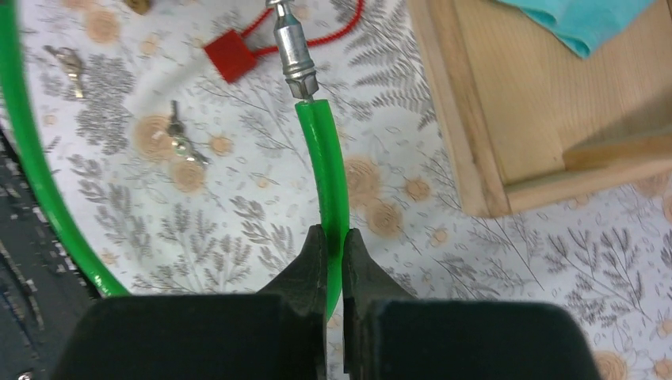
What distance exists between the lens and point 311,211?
29.4 centimetres

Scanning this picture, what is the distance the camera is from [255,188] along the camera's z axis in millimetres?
293

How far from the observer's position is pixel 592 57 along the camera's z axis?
0.965 feet

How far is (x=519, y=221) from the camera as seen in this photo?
0.979 feet

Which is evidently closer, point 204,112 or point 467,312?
point 467,312

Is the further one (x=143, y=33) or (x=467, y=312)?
(x=143, y=33)

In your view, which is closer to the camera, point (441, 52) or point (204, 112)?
point (441, 52)

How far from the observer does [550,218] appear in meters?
0.299

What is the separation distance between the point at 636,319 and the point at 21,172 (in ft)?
1.801

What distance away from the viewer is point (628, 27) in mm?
295

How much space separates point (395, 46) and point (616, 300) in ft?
0.976

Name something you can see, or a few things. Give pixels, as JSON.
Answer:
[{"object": "green cable", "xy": [320, 150]}]

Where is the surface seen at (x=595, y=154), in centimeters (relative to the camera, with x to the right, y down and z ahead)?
(19.4, -3.0, 25.7)

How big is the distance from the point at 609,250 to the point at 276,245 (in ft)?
0.960

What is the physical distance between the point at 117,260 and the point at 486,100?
343mm

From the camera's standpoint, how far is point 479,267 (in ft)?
0.977

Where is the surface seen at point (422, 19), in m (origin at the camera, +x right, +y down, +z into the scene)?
(0.066, -0.138, 0.270)

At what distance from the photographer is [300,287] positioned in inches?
3.27
